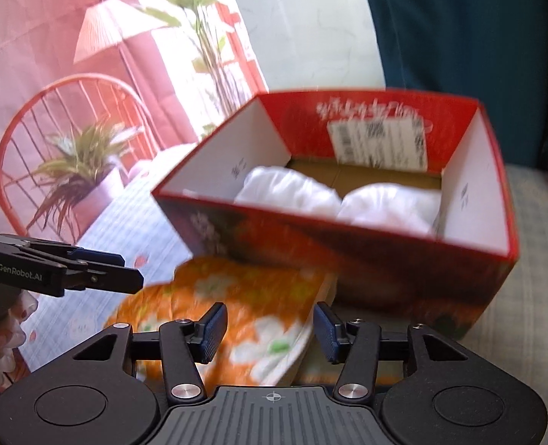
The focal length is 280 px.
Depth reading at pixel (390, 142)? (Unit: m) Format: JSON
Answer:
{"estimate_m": 0.34}
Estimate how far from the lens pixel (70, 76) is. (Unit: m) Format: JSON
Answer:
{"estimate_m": 0.42}
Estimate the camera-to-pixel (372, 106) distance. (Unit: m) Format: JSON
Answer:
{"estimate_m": 0.32}
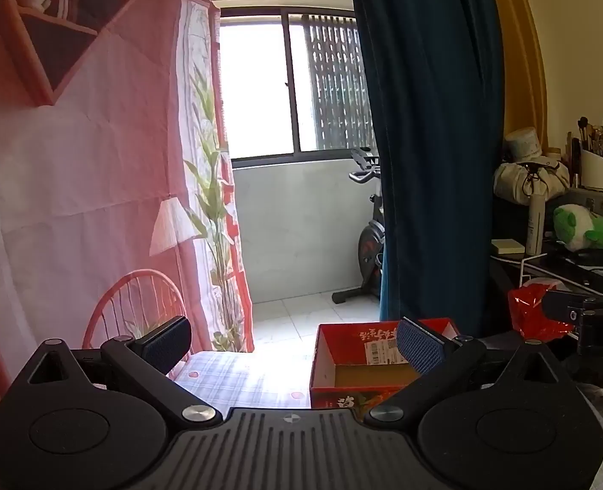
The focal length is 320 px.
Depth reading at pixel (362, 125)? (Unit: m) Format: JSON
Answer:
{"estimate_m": 2.49}
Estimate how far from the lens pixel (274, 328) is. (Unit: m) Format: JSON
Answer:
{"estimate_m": 1.99}
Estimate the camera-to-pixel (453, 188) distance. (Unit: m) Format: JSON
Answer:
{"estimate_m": 0.67}
